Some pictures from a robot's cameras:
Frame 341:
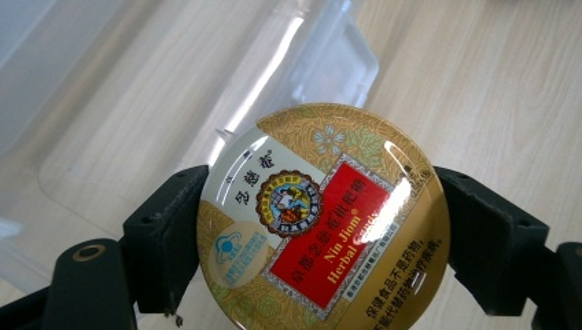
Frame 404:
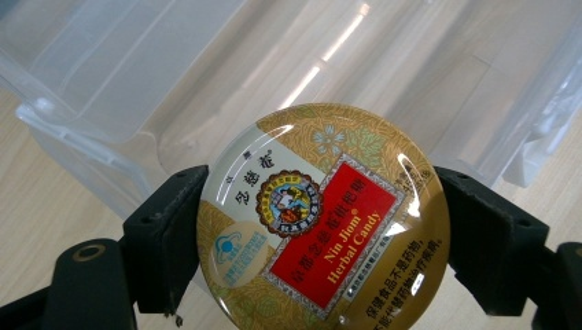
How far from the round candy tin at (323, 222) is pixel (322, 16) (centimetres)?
21.4 cm

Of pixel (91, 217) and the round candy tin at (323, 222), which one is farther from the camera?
pixel (91, 217)

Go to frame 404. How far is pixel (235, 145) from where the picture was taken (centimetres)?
8.1 cm

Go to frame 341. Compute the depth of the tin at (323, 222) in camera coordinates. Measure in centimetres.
7.8 cm

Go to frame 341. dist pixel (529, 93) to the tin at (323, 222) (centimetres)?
25.8 cm

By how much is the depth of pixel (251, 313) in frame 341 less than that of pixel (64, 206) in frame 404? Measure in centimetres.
15.2 cm

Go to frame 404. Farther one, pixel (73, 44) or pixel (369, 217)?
pixel (73, 44)

